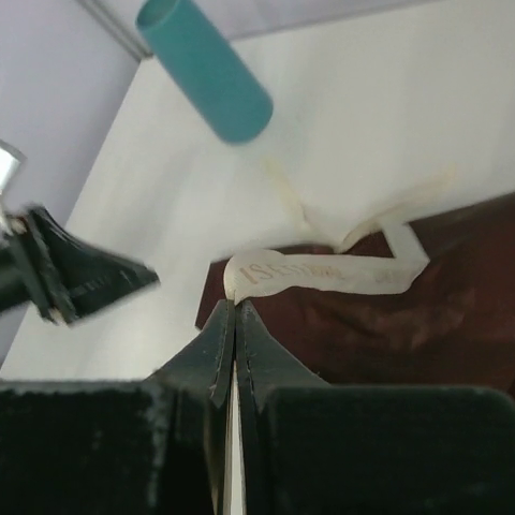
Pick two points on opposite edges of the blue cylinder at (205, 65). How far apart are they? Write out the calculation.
Real size: about 8.2 cm
Edge pixels: (179, 86), (230, 46)
Size in pixels = sqrt((230 - 179)^2 + (86 - 46)^2) = 65 px
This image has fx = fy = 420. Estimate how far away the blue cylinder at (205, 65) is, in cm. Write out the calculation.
Depth = focal length * real size / size in pixels = 420 * 8.2 / 65 = 53.0 cm
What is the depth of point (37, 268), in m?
0.340
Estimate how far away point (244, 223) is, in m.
0.577
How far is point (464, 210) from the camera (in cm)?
40.0
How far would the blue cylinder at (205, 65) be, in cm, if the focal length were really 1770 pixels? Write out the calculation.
Depth = focal length * real size / size in pixels = 1770 * 8.2 / 65 = 223.3 cm
